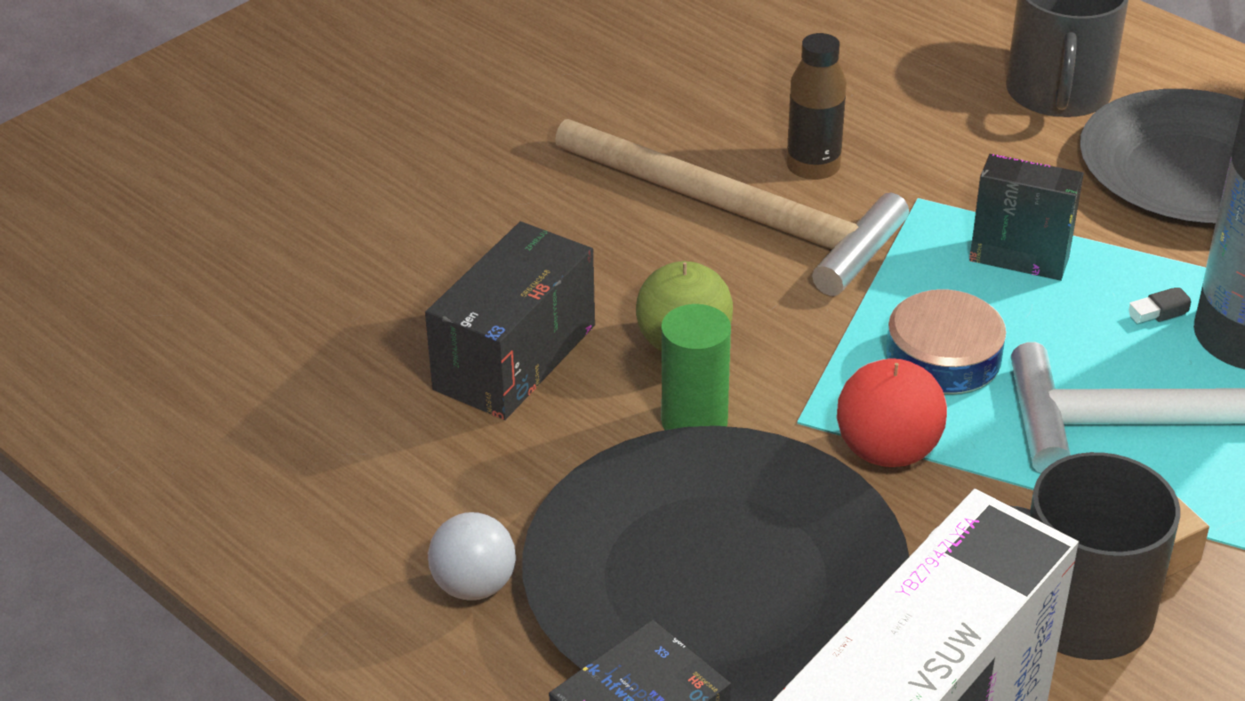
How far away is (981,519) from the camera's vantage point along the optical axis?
3.352ft

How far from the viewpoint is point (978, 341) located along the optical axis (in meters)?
1.485

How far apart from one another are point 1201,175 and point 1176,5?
162.0 cm

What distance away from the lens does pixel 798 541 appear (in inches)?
54.45

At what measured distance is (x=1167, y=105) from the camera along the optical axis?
1743mm

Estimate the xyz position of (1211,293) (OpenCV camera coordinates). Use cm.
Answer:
(42.9, -4.2, 150.1)

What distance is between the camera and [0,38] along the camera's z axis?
3.175m

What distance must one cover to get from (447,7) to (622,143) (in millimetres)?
305

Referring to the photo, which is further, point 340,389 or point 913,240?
point 913,240

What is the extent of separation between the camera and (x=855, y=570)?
4.443ft

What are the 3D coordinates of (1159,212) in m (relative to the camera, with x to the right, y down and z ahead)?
(0.422, -0.109, 1.620)

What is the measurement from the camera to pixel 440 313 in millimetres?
1454

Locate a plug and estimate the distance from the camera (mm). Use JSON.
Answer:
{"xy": [1160, 305], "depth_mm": 1542}

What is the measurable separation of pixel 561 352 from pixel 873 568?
30.6cm

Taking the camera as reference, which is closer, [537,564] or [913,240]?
[537,564]

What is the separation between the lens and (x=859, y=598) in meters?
1.334

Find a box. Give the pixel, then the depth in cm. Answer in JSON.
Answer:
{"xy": [1025, 216], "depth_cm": 156.4}

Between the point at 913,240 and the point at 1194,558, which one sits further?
the point at 913,240

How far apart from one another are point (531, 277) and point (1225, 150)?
0.623 metres
